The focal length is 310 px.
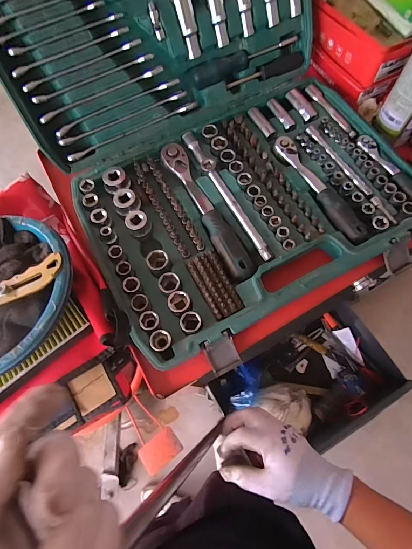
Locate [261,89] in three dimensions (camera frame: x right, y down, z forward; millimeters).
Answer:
(94, -312, 518)

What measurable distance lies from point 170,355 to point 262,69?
47.8 cm

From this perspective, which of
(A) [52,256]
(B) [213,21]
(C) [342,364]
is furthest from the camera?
(C) [342,364]

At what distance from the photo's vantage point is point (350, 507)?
36.4 cm

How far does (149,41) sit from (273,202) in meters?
0.29

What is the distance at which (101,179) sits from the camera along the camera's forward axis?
0.46 metres

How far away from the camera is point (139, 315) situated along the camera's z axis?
1.252 feet

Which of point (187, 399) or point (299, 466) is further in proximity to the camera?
point (187, 399)

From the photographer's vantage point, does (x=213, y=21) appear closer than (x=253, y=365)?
Yes

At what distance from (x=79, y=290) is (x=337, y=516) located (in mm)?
417

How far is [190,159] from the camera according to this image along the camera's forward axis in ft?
1.60

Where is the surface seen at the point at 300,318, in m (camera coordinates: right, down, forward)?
(0.364, 0.172, 1.189)

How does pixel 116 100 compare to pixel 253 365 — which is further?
pixel 253 365

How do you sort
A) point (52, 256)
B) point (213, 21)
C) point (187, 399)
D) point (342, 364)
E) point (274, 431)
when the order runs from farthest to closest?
point (187, 399), point (342, 364), point (213, 21), point (274, 431), point (52, 256)

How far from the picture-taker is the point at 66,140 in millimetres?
459

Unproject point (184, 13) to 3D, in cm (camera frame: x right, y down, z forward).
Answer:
(-3.0, -36.6, 43.0)

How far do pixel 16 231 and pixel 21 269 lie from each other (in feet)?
0.21

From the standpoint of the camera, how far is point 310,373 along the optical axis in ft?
3.77

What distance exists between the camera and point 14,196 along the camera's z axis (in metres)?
0.46

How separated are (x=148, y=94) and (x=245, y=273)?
0.31 meters

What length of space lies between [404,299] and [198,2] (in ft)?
5.34

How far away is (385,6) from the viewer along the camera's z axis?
46.9cm

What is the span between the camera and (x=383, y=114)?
49.2 cm
